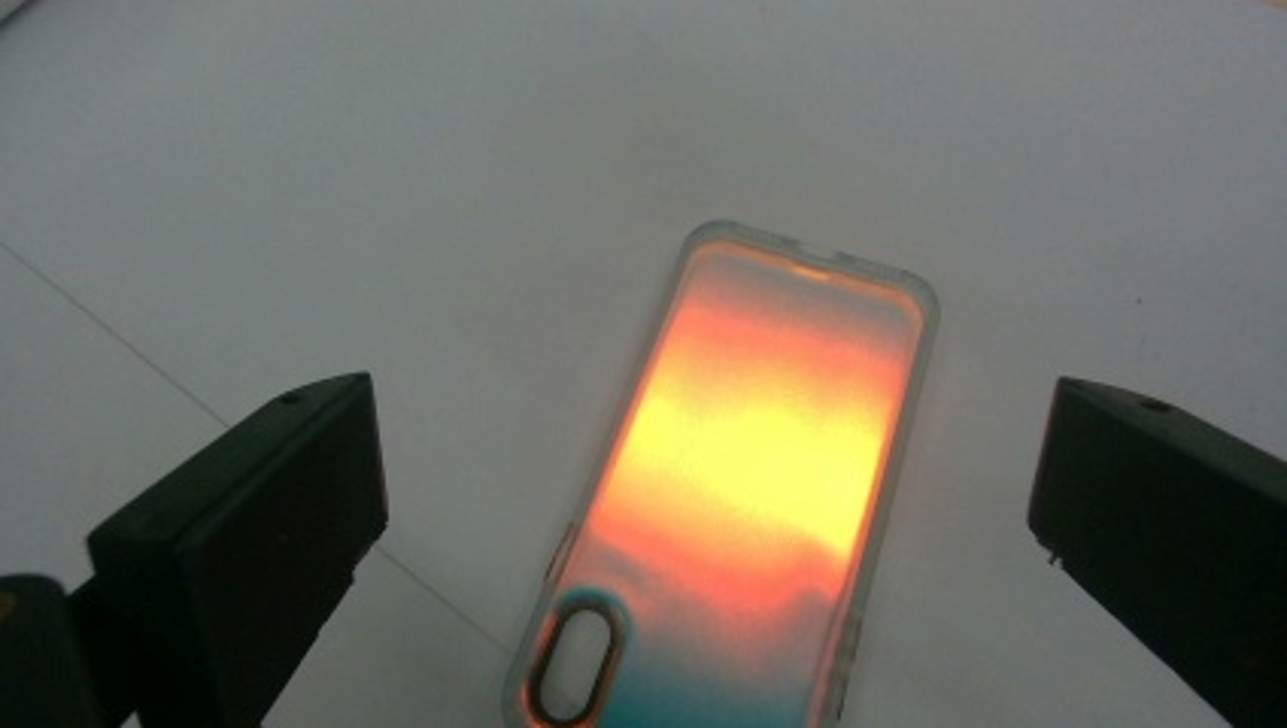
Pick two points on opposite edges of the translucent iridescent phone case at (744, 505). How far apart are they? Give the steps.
Physical size ≈ 7.7 cm
Endpoints: (598, 469), (878, 539)
Size in pixels = √((878 − 598)² + (539 − 469)²) = 289 px
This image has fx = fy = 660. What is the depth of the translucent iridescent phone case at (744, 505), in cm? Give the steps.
Distance = focal length × physical size / size in pixels = 660 × 7.7 / 289 = 17.6 cm
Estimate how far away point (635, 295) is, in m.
0.20
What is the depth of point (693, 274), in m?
0.20
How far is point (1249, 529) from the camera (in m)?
0.06
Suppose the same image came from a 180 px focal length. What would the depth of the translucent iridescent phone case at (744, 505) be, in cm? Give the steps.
Distance = focal length × physical size / size in pixels = 180 × 7.7 / 289 = 4.8 cm
